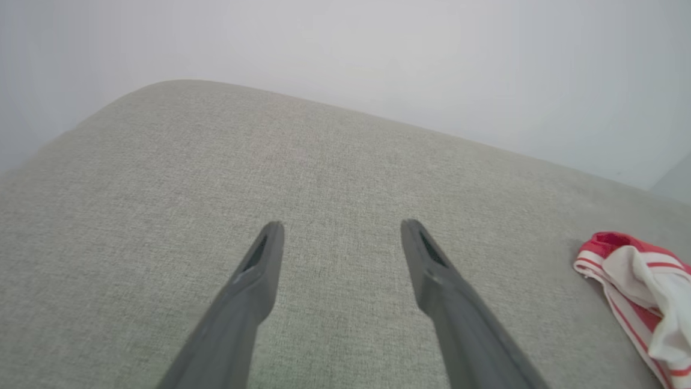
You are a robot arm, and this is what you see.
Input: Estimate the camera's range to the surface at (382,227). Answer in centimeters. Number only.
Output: 22.4
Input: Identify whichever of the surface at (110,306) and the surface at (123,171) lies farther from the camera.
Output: surface at (123,171)
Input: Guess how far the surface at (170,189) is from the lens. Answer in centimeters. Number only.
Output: 21.7
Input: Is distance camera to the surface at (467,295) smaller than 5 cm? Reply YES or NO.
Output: NO
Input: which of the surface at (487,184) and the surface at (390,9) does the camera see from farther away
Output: surface at (390,9)
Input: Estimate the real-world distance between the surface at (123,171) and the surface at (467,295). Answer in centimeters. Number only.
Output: 25.8
